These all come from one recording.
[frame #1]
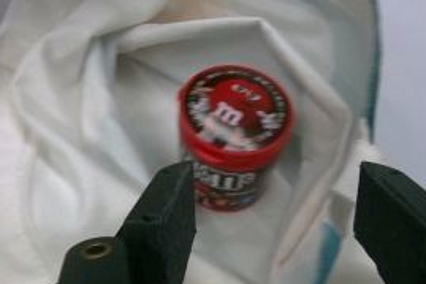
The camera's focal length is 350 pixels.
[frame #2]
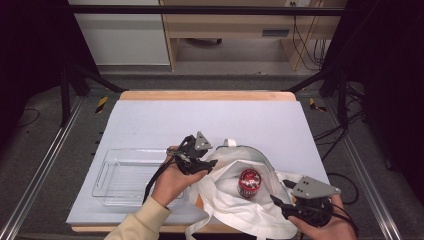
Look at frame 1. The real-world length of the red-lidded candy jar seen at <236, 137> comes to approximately 0.091m.
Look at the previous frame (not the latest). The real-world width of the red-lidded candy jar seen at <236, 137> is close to 0.057m.
